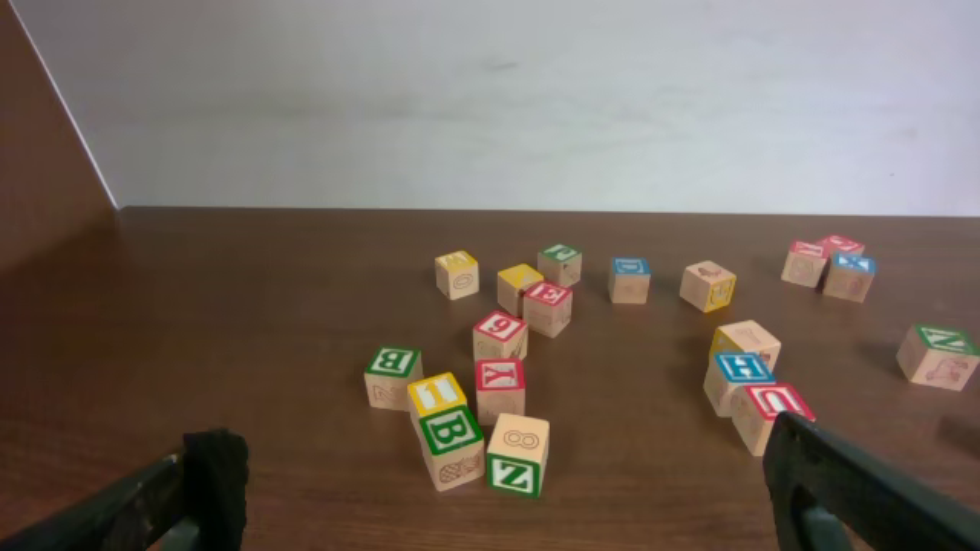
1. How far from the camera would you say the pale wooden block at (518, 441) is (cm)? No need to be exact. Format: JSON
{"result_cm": 27}
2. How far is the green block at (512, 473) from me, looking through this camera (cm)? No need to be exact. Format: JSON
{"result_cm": 27}
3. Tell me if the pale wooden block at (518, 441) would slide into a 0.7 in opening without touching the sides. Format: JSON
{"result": false}
